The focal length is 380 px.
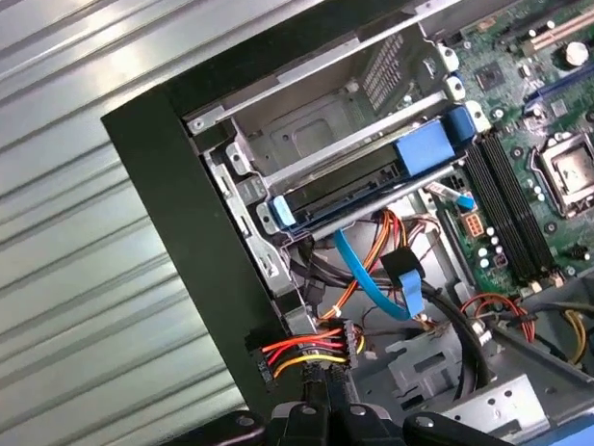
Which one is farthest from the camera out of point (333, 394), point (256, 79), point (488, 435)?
point (256, 79)

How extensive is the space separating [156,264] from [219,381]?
0.424ft

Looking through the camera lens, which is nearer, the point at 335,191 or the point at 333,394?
the point at 333,394

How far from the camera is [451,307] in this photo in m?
0.29

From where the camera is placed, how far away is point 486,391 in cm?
20.2

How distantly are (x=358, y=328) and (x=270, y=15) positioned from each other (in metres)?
0.30

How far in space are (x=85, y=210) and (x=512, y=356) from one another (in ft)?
1.27

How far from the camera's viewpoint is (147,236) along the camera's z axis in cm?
36.3

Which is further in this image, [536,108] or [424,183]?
[536,108]

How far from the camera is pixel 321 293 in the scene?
0.957 feet

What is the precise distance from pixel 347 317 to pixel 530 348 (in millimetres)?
152

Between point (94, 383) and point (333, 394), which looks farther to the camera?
point (94, 383)

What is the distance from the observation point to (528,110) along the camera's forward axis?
0.34m

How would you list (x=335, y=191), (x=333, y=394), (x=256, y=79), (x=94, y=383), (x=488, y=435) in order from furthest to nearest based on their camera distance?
(x=94, y=383), (x=335, y=191), (x=256, y=79), (x=333, y=394), (x=488, y=435)

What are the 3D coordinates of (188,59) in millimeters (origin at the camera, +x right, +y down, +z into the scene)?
(-102, -153, 357)

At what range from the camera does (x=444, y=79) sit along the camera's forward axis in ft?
0.66

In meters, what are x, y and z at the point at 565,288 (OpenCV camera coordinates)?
(0.252, 0.061, 0.353)

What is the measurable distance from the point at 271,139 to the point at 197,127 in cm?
16.7

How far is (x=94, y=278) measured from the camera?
14.29 inches

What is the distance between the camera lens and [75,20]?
1.165 feet

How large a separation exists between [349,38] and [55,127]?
309mm

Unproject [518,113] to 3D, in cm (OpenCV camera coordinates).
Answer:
(19.9, -9.8, 34.1)

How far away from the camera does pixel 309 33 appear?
184mm
